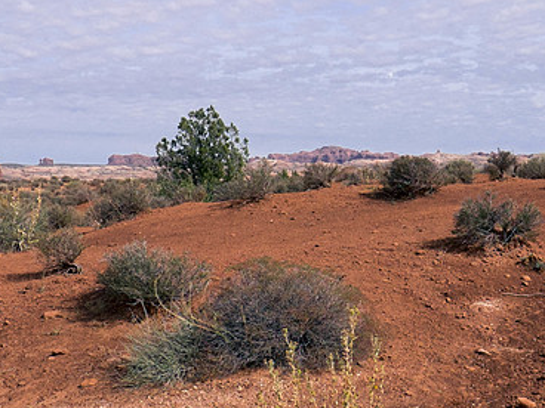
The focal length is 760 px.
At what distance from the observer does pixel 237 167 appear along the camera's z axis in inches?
859

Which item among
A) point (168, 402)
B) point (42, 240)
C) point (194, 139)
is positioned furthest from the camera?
point (194, 139)

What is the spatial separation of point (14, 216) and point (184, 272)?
19.6 feet

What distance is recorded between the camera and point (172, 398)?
6.35 meters

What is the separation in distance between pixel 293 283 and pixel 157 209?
10590 mm

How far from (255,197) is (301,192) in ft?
3.63

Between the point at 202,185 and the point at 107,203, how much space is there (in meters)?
4.24

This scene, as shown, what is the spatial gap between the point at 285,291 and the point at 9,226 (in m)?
7.59

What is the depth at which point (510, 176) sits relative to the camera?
60.1 ft

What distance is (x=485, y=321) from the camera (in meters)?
7.86

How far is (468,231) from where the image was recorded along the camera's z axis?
392 inches

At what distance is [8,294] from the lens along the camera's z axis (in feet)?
31.1

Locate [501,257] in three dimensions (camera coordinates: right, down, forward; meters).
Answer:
(2.99, 0.71, 9.55)

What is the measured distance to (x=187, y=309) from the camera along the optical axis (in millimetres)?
7589

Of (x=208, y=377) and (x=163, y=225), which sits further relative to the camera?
(x=163, y=225)

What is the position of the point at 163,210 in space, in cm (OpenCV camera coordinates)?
(-216, 14, 1658)

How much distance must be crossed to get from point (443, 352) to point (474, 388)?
2.63 ft

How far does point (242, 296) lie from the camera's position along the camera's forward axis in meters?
7.02

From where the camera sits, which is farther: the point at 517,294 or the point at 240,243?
the point at 240,243

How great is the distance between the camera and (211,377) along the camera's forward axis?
659cm

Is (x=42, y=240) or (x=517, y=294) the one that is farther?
(x=42, y=240)

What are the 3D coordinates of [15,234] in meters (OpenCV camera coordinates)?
(-3.99, 0.49, 13.15)

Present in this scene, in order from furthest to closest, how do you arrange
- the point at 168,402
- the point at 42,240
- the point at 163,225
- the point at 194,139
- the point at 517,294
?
the point at 194,139 → the point at 163,225 → the point at 42,240 → the point at 517,294 → the point at 168,402
